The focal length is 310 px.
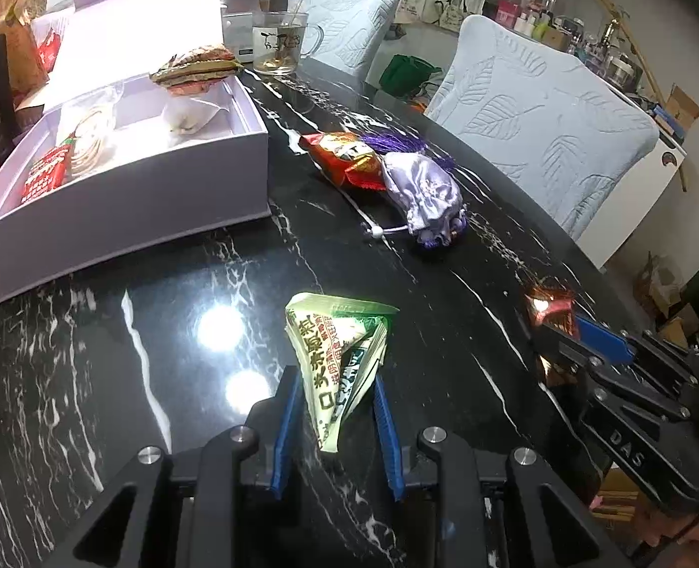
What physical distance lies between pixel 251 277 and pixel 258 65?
1.343 feet

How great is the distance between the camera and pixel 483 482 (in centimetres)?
6.0

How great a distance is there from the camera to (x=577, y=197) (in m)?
0.405

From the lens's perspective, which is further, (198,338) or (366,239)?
(366,239)

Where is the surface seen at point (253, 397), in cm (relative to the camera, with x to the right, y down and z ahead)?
(-4.0, 4.8, 11.8)

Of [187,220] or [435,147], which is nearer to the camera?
[187,220]

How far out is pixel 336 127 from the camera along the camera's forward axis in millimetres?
281

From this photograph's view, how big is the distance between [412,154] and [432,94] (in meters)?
1.943

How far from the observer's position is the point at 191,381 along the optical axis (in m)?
0.116

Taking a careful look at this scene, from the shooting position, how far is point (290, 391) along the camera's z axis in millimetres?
97

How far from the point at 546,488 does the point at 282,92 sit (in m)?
0.433

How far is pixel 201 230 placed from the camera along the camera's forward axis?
167 mm

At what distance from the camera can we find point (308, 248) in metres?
0.174

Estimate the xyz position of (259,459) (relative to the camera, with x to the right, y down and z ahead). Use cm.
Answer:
(-2.2, 4.4, 6.6)

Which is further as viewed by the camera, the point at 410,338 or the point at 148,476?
the point at 410,338

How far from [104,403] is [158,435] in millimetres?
33

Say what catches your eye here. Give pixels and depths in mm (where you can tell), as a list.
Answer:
- black marble table (87, 359): 107 mm
- red snack packet (344, 157): 193 mm
- glass mug (281, 42)
- purple satin pouch (428, 194): 171 mm
- green snack packet (336, 339): 114 mm
- open lilac box (136, 209): 133 mm

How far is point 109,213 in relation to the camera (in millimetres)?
124
